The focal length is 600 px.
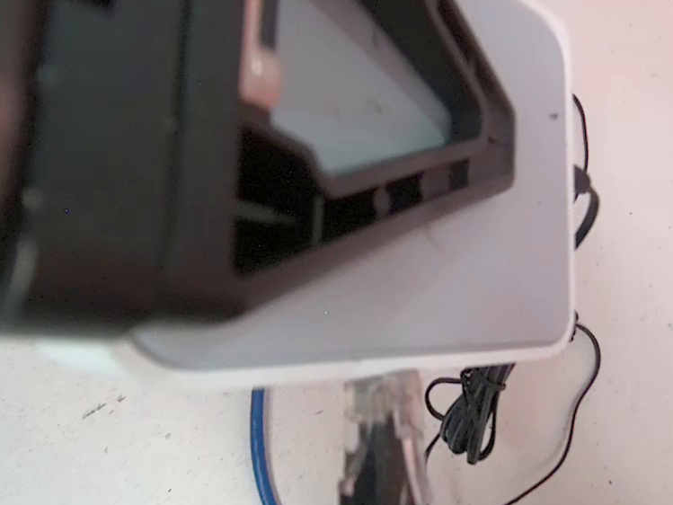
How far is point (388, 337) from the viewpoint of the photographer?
0.090 meters

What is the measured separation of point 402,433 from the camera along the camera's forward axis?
86 mm

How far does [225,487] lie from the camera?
0.882 feet

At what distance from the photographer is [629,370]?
13.14 inches

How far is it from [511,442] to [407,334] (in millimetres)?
238

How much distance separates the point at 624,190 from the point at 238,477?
0.943 ft

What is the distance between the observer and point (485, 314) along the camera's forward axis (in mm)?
108

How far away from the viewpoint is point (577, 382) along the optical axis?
323 millimetres

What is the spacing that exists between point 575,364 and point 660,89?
0.220m

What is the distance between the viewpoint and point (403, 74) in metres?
0.094

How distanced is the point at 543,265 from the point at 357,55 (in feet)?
0.196

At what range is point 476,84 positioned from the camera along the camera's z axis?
0.314ft

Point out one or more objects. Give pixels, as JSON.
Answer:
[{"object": "clear-tipped plug", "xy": [388, 430]}]

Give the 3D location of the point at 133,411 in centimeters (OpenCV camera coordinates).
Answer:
(-8.8, 6.6, 27.2)

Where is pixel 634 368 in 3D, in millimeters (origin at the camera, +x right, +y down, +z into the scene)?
(171, 63, 335)
